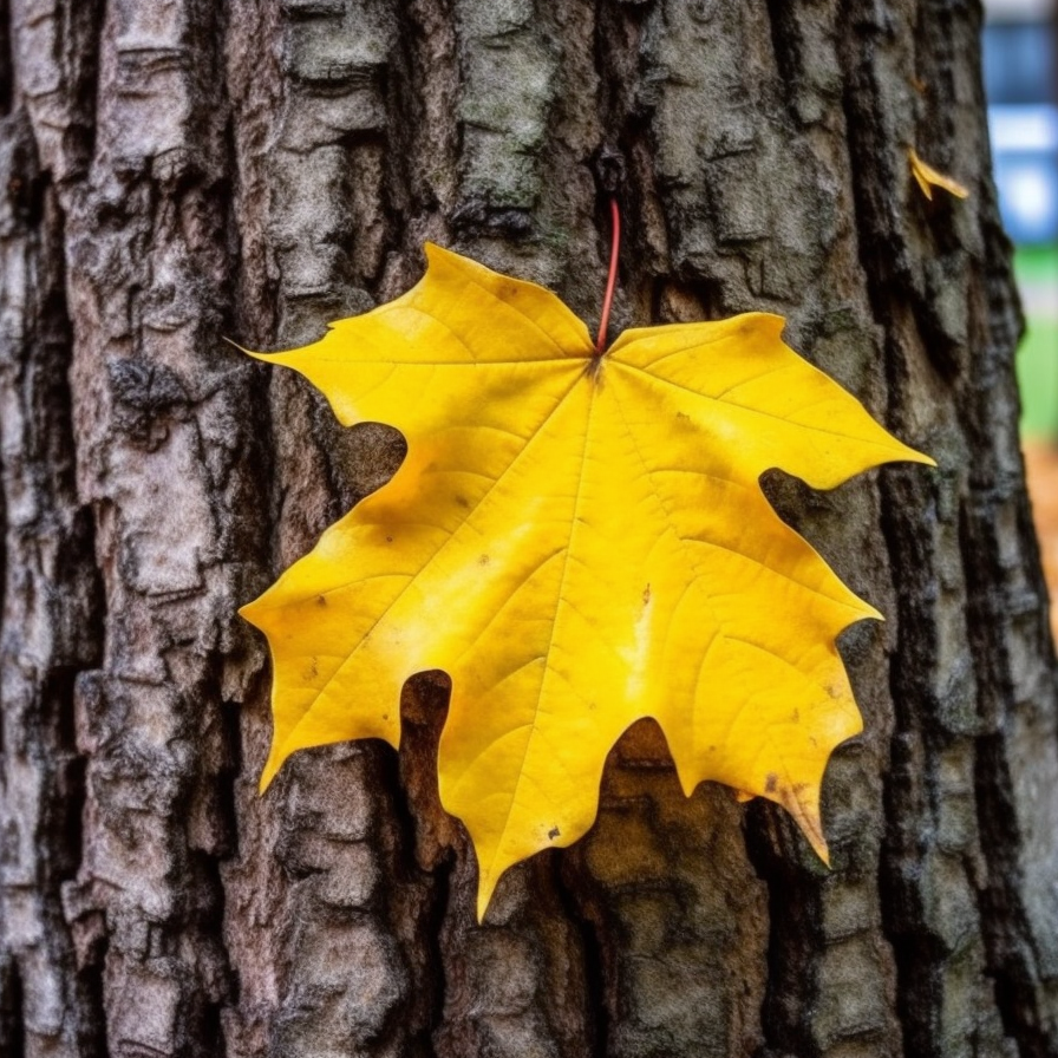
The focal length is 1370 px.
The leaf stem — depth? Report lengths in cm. 34.5
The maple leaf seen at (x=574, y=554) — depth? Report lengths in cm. 32.8
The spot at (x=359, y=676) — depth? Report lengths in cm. 32.4
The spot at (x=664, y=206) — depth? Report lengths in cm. 36.4
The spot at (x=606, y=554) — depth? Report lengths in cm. 32.8
